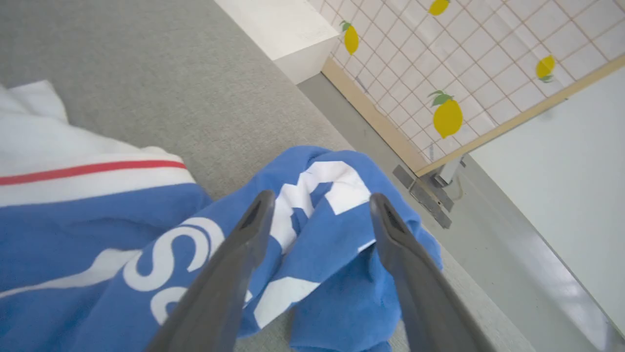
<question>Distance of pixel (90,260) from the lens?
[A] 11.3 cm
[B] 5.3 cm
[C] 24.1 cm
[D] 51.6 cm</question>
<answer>[A]</answer>
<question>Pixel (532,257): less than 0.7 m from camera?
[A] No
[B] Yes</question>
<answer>[A]</answer>
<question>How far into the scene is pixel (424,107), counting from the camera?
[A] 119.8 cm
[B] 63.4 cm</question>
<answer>[B]</answer>
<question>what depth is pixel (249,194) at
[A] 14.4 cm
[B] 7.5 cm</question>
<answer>[A]</answer>
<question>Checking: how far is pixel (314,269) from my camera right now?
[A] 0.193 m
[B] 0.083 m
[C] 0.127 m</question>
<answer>[C]</answer>
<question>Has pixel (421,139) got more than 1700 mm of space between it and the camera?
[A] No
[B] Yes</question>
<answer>[A]</answer>
